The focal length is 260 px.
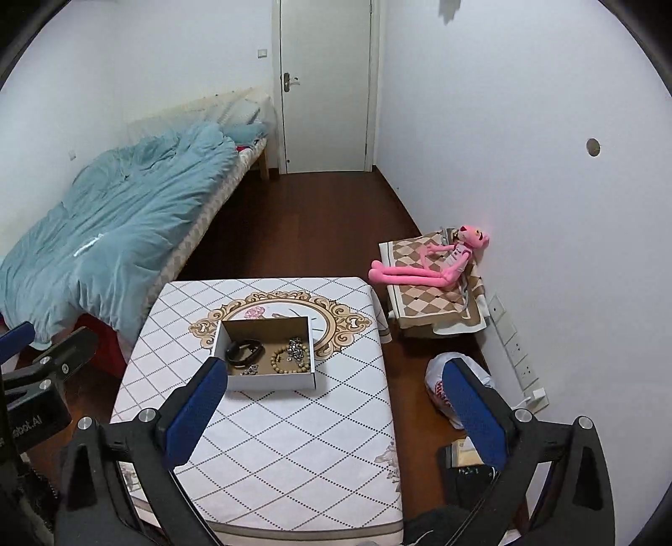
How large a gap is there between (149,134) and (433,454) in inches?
118.48

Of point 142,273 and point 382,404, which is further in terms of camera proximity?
point 142,273

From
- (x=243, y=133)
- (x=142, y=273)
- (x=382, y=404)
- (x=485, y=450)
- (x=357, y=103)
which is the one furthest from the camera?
(x=357, y=103)

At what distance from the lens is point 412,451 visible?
2.297 feet

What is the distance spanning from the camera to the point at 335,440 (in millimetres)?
369

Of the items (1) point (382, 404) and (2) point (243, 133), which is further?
(2) point (243, 133)

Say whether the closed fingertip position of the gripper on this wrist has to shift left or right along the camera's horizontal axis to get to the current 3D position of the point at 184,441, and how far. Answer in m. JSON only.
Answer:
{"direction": "left", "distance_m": 0.053}

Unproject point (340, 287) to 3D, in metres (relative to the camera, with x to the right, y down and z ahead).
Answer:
(0.016, 0.005, 0.625)

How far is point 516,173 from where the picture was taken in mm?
596

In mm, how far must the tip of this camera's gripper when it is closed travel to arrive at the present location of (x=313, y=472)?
326

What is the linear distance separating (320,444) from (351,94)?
246.7 centimetres

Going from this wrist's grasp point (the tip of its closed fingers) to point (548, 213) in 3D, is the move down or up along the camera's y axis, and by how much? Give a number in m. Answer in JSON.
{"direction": "up", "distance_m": 0.229}

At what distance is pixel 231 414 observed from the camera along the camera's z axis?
0.392 metres

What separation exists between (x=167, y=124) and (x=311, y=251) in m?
1.907

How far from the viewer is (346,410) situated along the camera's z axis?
1.341ft

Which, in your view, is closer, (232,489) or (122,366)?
(232,489)

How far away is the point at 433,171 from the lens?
1.183 m

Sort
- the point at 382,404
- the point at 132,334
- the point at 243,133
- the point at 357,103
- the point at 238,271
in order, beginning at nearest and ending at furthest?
the point at 382,404
the point at 132,334
the point at 238,271
the point at 243,133
the point at 357,103

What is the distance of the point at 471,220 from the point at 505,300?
35.8cm

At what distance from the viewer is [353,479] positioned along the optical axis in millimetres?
320

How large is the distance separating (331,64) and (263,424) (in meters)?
2.485

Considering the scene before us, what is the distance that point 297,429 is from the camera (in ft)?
1.250

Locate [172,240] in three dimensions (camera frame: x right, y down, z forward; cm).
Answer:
(-51.3, -14.4, 69.8)

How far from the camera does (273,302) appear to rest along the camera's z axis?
588mm

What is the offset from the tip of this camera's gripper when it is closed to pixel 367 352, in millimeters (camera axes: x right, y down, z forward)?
(64, 95, 365)

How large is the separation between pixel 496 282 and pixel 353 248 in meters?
0.873

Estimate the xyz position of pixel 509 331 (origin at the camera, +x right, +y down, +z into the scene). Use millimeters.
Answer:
(582, 152, 710)
